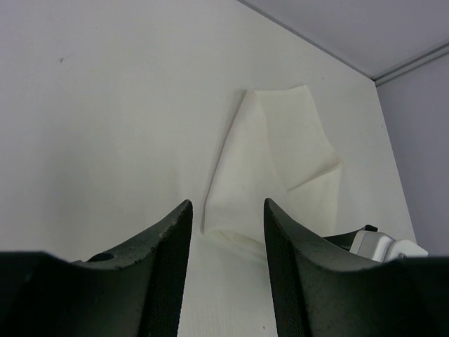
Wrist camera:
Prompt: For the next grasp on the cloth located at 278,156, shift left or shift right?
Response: right

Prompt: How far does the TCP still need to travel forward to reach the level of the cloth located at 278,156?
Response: 20.4 cm

